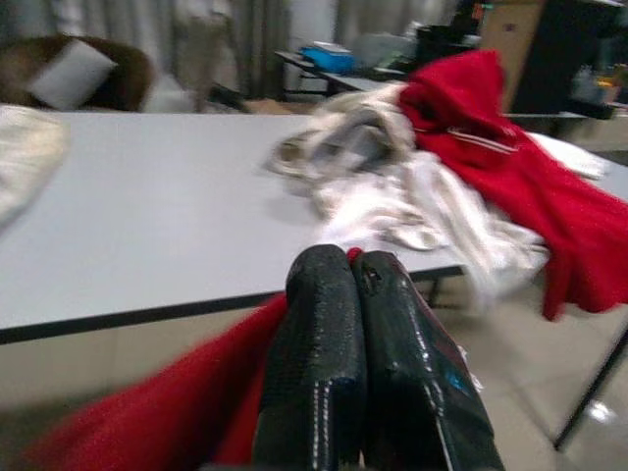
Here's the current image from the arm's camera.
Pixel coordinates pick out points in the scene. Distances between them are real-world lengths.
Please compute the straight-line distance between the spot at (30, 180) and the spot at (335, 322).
0.600 meters.
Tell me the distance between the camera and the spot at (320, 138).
0.551 meters.
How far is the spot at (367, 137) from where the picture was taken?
0.548 meters.
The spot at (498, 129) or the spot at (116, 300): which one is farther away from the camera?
The spot at (498, 129).
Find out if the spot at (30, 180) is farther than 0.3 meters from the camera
Yes.
